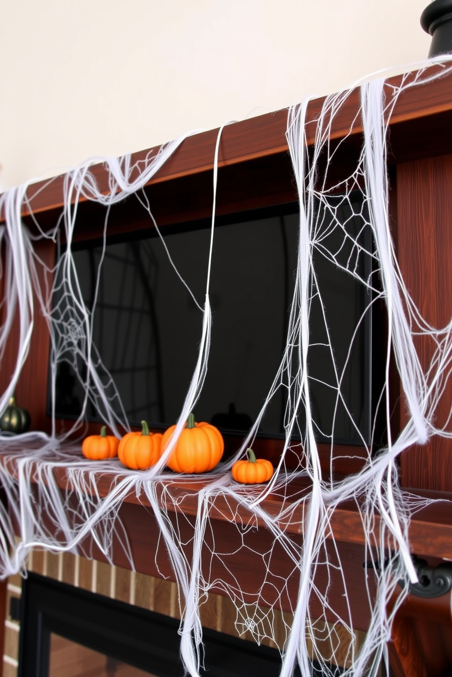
> Can you estimate how far the black television screen at pixel (240, 323) is from the orange pumpkin at pixel (194, 447)? I need it in feet.
1 foot
> Before the grasp: does the orange pumpkin at pixel (194, 447) fit within a 0.3 feet grip aperture?
A) No B) Yes
A
> i need the depth for the black television screen at pixel (240, 323)
A) 15 feet B) 10 feet C) 7 feet D) 4 feet
C
